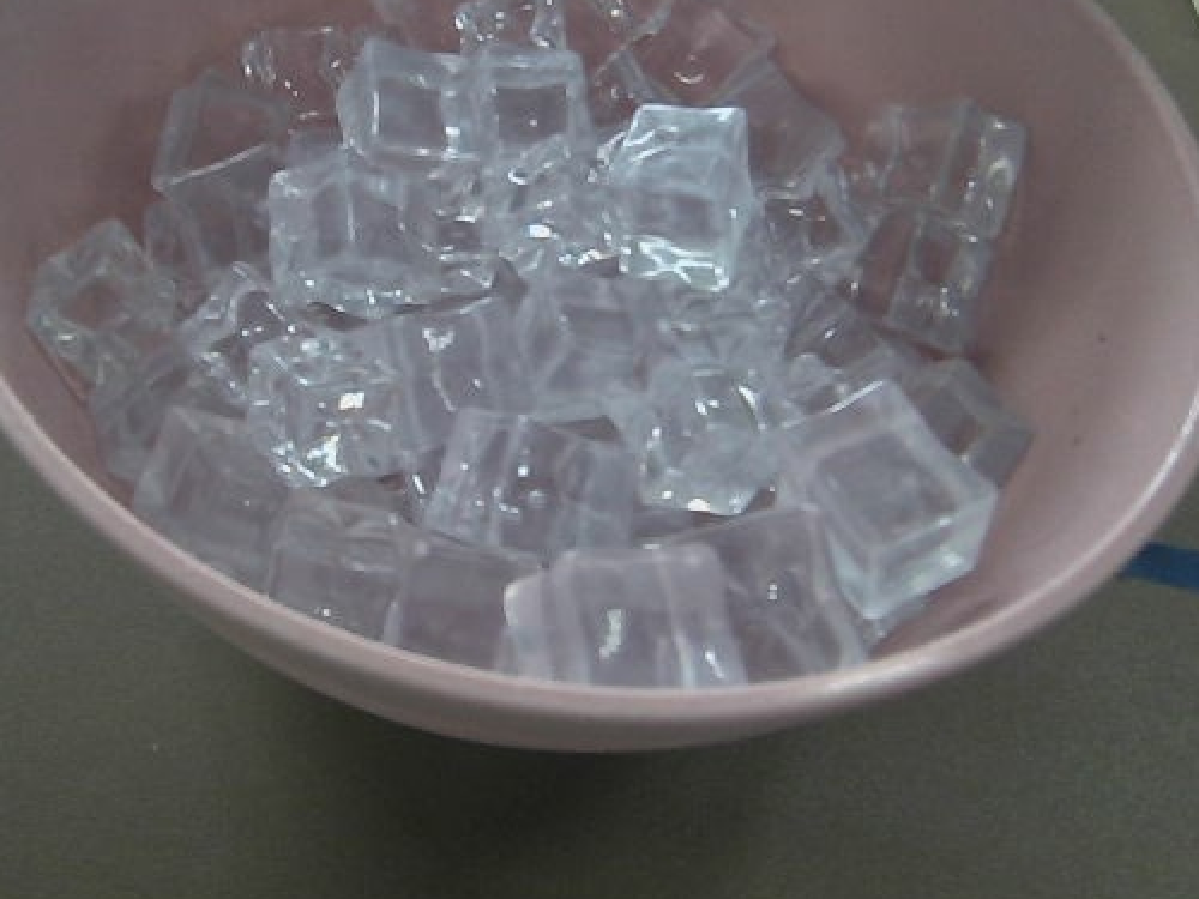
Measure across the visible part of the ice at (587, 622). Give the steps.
Real size ≈ 2.9 cm
Edges: (508, 628), (728, 614)
Size in pixels = sqrt((728 - 508)^2 + (628 - 614)^2) = 220 px
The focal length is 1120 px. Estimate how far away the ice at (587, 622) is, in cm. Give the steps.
Distance from the camera = focal length * real size / size in pixels = 1120 * 2.9 / 220 = 14.8 cm
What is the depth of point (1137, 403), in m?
0.166
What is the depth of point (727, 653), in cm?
14.1
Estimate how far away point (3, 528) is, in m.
0.231
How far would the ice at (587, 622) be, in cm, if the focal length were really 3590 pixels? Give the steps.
Distance from the camera = focal length * real size / size in pixels = 3590 * 2.9 / 220 = 47.3 cm
